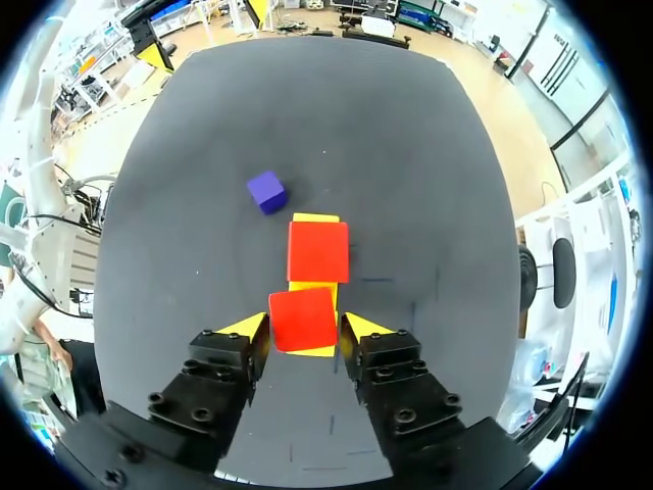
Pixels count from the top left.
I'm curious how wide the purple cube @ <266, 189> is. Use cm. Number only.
3.1
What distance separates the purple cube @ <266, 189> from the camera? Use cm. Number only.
21.0
